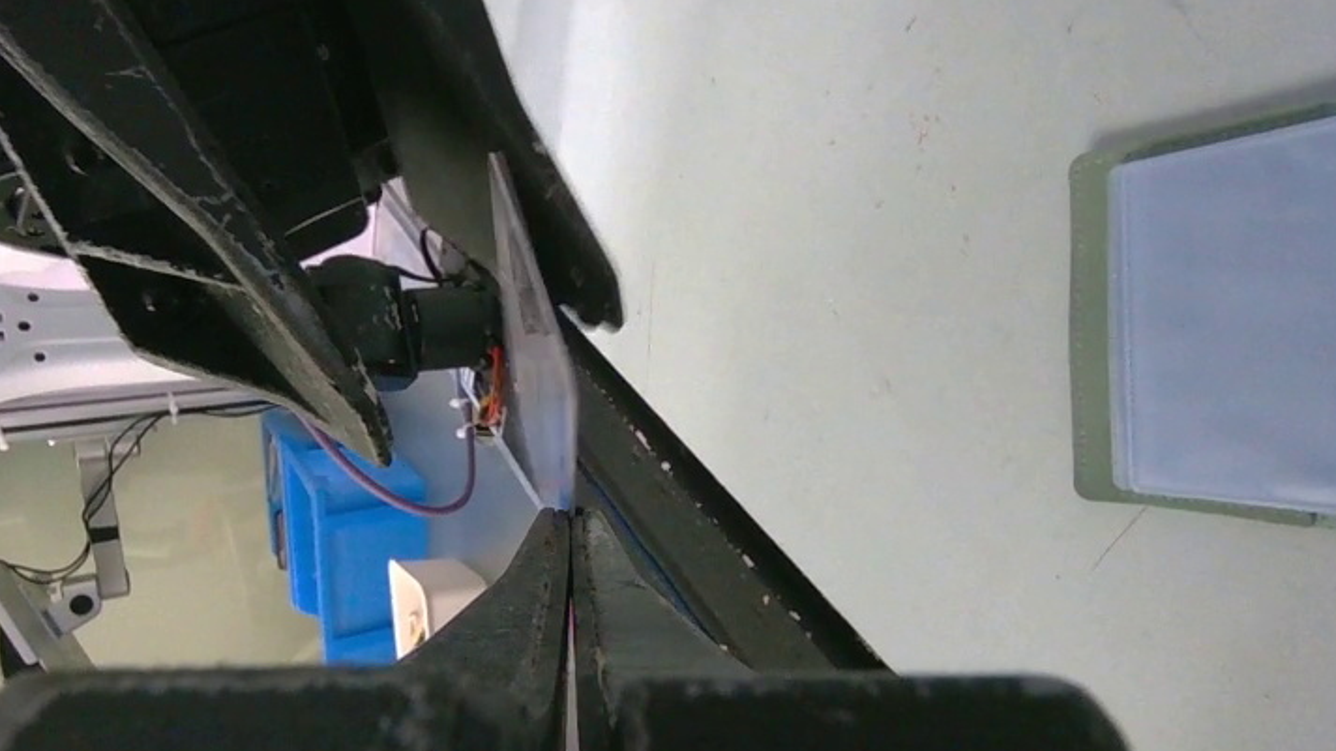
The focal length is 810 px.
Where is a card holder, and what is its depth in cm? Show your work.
Location: (1237, 326)
Endpoints: (1217, 113), (1217, 512)
Size in pixels = 512 - 113 = 399 px
True size ≈ 10.6 cm
Distance from the camera = focal length * true size / size in pixels = 810 * 10.6 / 399 = 21.5 cm
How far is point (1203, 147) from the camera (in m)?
0.211
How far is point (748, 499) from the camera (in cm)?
39.2
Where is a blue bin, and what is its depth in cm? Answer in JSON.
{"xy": [328, 532], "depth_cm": 77.7}
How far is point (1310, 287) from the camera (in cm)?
19.6
